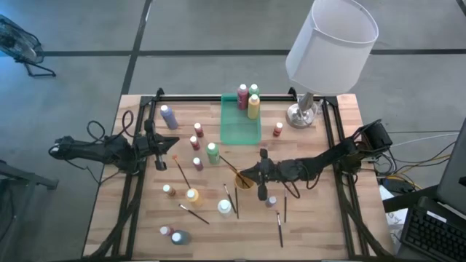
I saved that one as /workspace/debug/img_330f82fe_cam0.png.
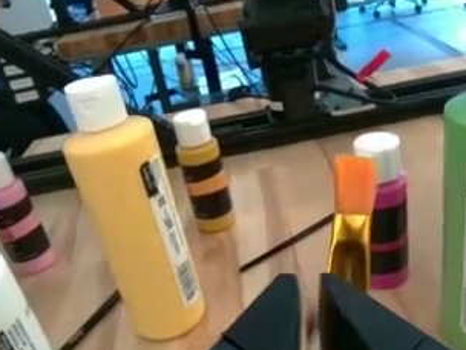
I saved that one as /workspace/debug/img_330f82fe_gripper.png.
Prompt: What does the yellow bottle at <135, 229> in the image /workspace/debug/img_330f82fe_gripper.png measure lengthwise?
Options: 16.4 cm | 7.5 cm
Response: 16.4 cm

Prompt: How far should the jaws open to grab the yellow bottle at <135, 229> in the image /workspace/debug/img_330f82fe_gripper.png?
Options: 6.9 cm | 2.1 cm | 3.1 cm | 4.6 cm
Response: 4.6 cm

